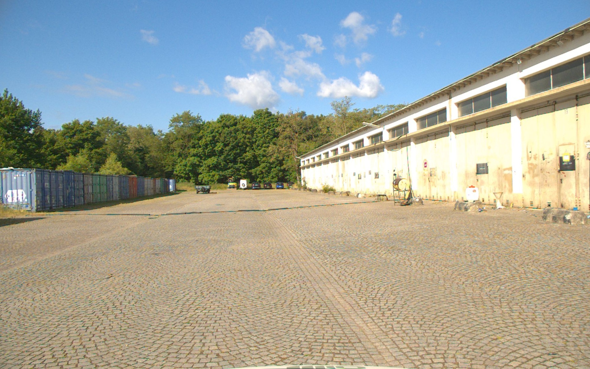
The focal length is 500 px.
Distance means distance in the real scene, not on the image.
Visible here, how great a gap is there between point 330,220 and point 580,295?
1341 cm

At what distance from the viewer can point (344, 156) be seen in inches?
2057

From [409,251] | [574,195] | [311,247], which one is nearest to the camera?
[409,251]

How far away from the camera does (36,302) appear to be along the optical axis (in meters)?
6.69

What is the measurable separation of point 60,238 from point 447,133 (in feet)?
62.9

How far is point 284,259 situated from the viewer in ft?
32.9

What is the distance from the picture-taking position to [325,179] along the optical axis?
65.7 meters

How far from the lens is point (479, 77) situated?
22086mm

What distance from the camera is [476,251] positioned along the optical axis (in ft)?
31.5

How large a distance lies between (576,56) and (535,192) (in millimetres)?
4974

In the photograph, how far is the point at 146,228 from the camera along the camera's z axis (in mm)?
19108

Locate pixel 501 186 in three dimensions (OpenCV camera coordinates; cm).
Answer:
(856, 22, 2104)

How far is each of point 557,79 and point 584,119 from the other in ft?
6.56

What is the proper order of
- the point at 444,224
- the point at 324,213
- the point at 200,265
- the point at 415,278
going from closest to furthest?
the point at 415,278
the point at 200,265
the point at 444,224
the point at 324,213

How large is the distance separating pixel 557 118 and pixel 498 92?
439cm

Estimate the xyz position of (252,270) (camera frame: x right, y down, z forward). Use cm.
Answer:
(-82, 149, 867)

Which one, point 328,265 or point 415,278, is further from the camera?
point 328,265

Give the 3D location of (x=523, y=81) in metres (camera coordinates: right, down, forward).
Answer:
(8.63, -3.70, 19.15)

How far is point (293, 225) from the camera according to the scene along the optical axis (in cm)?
1793

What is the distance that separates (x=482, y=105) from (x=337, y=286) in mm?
17858

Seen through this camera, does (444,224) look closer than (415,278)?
No

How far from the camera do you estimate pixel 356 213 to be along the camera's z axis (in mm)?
22158

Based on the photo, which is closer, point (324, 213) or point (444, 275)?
point (444, 275)
